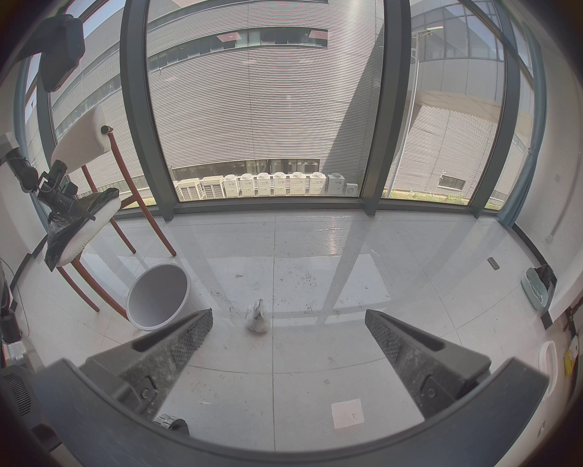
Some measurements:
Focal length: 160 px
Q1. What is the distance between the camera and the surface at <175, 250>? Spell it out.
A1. eighty-one centimetres

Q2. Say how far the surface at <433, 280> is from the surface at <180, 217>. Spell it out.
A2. one hundred sixty-four centimetres

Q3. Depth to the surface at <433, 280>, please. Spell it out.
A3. sixty-six centimetres

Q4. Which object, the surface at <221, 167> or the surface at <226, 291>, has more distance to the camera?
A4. the surface at <221, 167>

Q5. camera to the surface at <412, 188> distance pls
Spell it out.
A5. one hundred twelve centimetres

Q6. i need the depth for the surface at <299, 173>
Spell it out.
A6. one hundred four centimetres

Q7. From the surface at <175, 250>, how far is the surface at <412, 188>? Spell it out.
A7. one hundred seventy-four centimetres

